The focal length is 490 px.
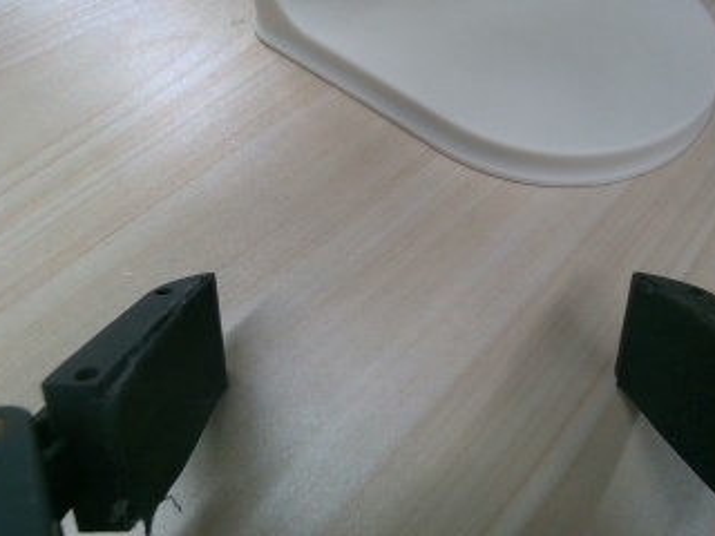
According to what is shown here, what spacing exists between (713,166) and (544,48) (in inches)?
2.39

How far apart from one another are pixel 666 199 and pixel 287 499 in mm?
119

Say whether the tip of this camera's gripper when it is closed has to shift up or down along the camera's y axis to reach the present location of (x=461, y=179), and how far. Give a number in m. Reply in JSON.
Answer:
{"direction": "up", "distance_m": 0.032}

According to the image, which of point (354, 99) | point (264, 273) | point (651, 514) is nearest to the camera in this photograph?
point (651, 514)

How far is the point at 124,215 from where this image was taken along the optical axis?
12.9 cm

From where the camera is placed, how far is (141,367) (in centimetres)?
6.5

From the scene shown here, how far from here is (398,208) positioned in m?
0.13

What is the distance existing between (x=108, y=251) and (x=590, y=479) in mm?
124

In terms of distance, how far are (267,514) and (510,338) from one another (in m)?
0.06

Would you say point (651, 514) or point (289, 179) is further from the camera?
point (289, 179)

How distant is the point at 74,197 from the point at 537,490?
0.13m

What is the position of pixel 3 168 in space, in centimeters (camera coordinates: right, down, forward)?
(-9.9, -2.8, 13.7)

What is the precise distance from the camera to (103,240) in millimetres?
126

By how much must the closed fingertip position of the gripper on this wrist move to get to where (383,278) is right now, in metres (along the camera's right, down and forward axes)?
(-0.007, -0.005, 0.006)

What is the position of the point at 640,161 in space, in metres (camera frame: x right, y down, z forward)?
(0.080, -0.030, 0.133)

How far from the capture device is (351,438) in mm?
102

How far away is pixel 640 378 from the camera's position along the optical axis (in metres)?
0.09

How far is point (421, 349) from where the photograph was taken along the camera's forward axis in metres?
0.11

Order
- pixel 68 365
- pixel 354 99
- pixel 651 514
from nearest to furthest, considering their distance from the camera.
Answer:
pixel 68 365 < pixel 651 514 < pixel 354 99

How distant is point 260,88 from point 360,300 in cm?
7.8

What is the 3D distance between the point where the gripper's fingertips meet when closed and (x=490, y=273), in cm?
2.1

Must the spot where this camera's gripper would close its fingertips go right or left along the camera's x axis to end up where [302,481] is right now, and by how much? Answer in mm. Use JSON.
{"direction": "left", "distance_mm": 24}

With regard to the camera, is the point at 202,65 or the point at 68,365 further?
the point at 202,65

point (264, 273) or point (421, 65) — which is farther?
point (421, 65)

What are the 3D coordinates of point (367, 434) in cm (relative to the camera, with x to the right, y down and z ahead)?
(0.2, 3.5, 10.2)

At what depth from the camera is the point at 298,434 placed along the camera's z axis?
10.3 centimetres

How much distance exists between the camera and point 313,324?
11.4 centimetres
